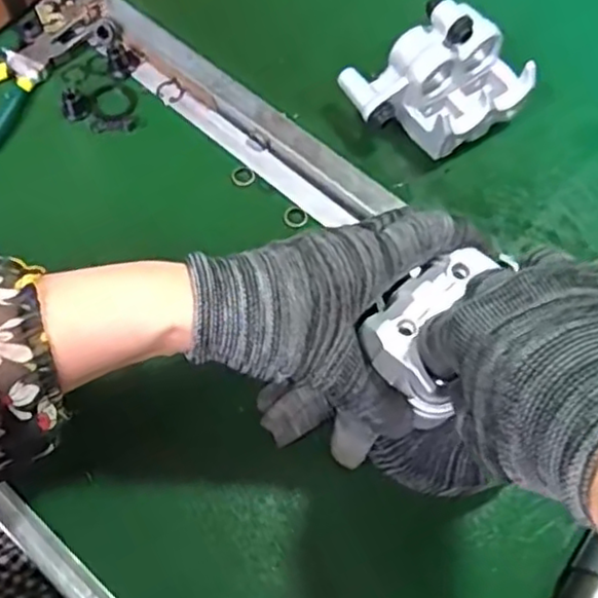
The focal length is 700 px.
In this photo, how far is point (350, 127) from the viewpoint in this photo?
49.2 cm

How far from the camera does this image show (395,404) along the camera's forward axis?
335mm

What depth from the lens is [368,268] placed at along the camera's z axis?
320 millimetres

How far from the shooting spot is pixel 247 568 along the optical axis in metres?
0.361

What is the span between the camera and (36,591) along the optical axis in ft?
1.410

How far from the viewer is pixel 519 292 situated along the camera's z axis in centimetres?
26.5

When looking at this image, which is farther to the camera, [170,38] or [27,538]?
[170,38]

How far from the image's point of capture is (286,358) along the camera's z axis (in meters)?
0.316

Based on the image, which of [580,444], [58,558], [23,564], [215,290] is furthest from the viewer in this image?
[23,564]

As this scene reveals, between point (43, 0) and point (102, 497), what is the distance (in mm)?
368

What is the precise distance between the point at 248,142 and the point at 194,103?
1.99 inches

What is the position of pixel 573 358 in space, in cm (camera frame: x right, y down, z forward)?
(8.8, 2.0, 23.3)

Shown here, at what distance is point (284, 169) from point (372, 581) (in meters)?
0.265

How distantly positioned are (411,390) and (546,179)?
0.210 metres

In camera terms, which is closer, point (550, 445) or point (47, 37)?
point (550, 445)

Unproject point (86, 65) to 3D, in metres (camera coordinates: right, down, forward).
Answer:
(-0.154, -0.168, 0.505)

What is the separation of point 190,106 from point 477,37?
0.624ft

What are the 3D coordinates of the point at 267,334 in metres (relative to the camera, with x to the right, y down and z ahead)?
(-0.014, 0.016, 0.310)

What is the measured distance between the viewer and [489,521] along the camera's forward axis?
38.5 centimetres

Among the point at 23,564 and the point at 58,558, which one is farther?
the point at 23,564

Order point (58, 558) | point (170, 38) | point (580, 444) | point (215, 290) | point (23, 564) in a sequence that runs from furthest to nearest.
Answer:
point (170, 38) > point (23, 564) > point (58, 558) > point (215, 290) > point (580, 444)

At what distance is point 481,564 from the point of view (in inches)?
14.81

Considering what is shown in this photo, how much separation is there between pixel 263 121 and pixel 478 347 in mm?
275
